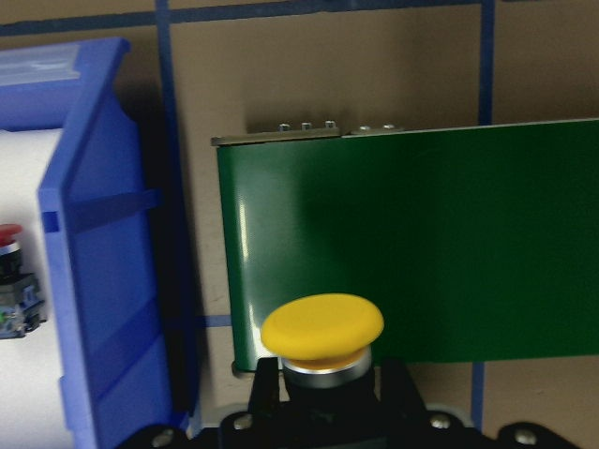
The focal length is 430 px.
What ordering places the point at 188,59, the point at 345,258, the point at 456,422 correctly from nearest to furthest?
the point at 456,422, the point at 345,258, the point at 188,59

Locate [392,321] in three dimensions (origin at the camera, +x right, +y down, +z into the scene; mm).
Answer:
(60, 63, 282)

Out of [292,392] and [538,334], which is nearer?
[292,392]

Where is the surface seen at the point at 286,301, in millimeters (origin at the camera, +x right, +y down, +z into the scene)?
(-9, 50, 283)

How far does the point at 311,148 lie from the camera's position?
0.877 feet

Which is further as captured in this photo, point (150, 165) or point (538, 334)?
point (150, 165)

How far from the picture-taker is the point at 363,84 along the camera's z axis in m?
0.326

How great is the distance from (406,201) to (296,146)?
7.6 centimetres

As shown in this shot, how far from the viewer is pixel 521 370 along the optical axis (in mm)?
358

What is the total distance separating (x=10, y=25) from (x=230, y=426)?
36.2 cm

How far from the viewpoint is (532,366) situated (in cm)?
35.7

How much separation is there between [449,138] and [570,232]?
9.8 centimetres

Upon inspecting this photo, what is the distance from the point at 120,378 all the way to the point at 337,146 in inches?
7.94

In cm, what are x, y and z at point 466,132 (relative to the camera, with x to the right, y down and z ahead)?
(10.1, -5.5, 26.2)

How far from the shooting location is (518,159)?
26.4 centimetres

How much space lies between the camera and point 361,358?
0.143 metres

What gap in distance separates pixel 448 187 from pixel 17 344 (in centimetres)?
33.8

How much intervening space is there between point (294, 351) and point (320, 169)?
15.2 centimetres

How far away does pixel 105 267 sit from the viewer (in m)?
0.267

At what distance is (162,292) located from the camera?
35.9 cm

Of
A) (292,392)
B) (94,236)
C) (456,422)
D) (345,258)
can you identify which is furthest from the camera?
(345,258)

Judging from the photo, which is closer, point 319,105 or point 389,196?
point 389,196

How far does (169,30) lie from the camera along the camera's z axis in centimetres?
32.6
